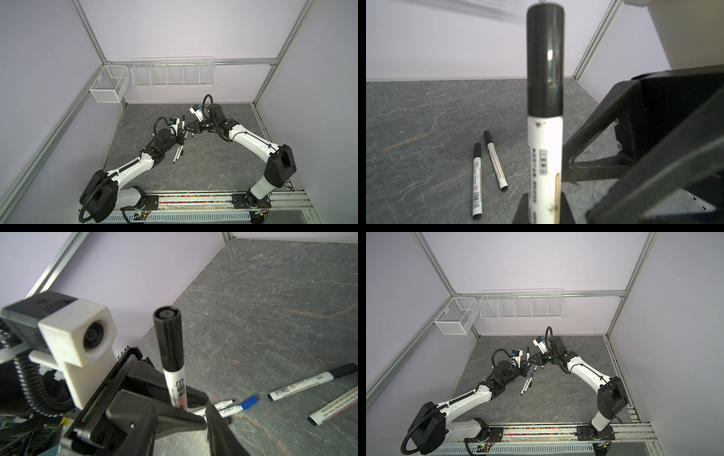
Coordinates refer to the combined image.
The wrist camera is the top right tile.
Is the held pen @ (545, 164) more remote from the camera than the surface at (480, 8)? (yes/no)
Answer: No.
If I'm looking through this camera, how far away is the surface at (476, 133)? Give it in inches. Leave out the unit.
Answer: 14.1
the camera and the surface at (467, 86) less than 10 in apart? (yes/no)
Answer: No.
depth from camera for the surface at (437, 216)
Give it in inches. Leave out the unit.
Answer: 9.0
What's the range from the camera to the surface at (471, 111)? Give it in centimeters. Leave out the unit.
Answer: 39.5
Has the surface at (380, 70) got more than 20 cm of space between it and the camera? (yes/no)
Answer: Yes.
